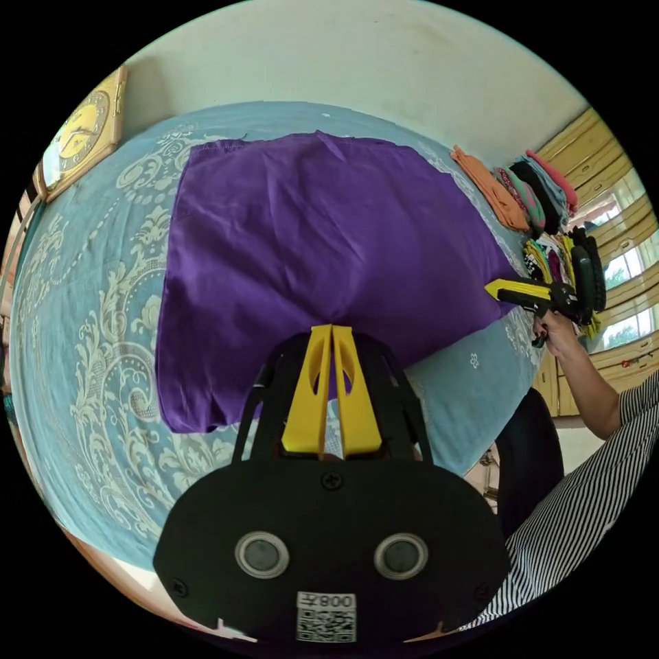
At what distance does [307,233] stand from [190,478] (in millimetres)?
393

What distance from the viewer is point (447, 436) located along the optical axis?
28.5cm

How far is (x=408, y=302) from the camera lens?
300 mm

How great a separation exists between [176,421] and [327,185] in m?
0.44

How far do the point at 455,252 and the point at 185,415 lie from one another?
0.55m

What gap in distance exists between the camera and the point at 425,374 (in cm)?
30.2

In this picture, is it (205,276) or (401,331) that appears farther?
(401,331)

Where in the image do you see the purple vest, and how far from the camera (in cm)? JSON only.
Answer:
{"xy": [323, 233], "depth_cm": 28.6}

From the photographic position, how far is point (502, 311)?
0.38 m

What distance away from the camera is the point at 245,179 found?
0.26 meters

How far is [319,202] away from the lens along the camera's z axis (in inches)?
11.65

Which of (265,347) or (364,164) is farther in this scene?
(364,164)

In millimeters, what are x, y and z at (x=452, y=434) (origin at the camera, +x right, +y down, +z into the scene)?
(225, 185, 288)

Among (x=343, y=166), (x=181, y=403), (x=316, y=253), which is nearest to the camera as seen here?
(x=181, y=403)

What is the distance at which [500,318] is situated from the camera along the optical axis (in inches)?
15.00

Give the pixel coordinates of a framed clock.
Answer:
(82, 137)

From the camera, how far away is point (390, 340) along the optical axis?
0.28 m

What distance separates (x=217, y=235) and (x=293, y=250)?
4.69 inches

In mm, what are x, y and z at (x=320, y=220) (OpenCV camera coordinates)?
(-19, -191, 289)

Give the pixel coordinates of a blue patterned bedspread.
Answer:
(82,329)
